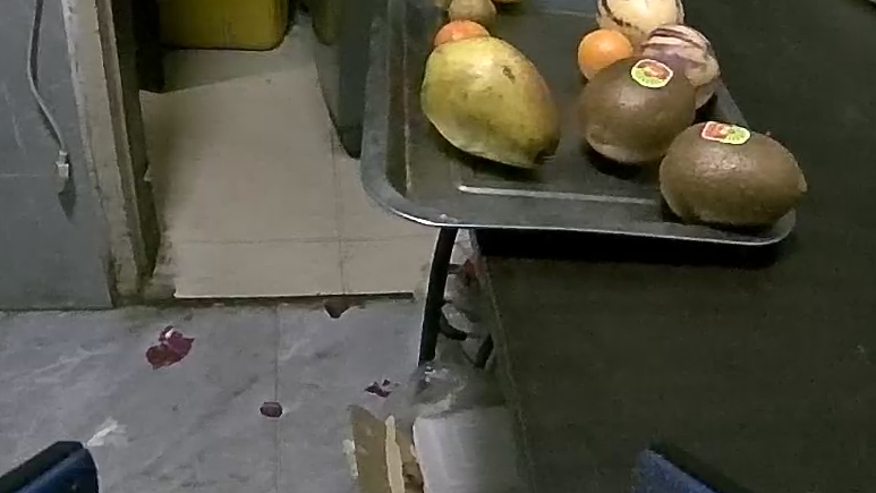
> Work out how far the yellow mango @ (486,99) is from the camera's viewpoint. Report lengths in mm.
The yellow mango @ (486,99) sits about 378 mm away.
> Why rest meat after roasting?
Resting lets the juices settle back through the meat, so less runs out when it is carved.
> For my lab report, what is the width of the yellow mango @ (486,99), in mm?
Something like 67 mm.
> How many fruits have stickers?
Two
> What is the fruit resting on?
The fruit is on a dark metal tray that sticks out over the edge of a dark table.
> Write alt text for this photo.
Assorted fruit sits on a metal tray at the edge of a dark table, above a littered grey floor.
